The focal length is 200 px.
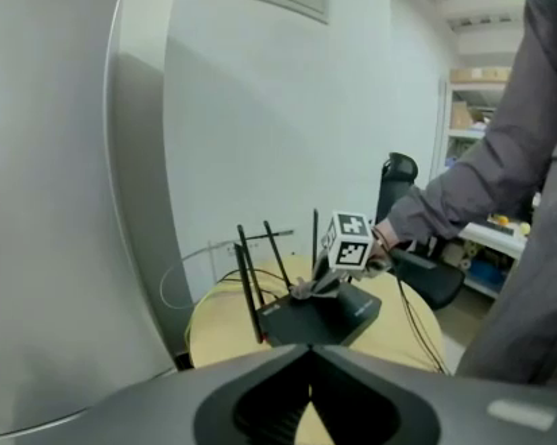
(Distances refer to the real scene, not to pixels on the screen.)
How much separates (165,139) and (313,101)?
0.498m

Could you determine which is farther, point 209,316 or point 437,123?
point 437,123

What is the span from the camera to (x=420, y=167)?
4.567ft

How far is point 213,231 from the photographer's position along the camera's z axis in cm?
63.6

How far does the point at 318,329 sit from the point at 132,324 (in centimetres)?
31.9

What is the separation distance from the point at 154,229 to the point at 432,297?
3.939 feet

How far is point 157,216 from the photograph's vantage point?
0.554 metres

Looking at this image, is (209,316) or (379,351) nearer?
(379,351)

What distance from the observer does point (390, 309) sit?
42.8 centimetres

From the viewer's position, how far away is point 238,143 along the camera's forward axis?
607 mm

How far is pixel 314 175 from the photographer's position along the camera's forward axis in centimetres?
76.5

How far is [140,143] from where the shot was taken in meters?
0.489

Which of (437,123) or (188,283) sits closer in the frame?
(188,283)

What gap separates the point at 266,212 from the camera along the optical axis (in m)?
0.705

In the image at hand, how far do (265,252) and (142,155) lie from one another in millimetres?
479

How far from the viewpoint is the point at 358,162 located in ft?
2.817

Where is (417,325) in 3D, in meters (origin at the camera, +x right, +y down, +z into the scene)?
(0.318, 0.232, 0.364)

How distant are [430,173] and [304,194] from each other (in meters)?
1.534

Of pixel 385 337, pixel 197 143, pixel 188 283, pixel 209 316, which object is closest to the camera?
pixel 385 337

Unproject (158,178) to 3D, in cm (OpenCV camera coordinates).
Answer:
(-32.8, -12.5, 53.2)

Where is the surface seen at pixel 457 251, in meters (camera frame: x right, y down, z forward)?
(1.724, 0.229, 1.515)

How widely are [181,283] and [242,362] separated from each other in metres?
0.636

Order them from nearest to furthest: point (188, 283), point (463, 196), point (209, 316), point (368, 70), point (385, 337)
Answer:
point (463, 196), point (385, 337), point (209, 316), point (188, 283), point (368, 70)
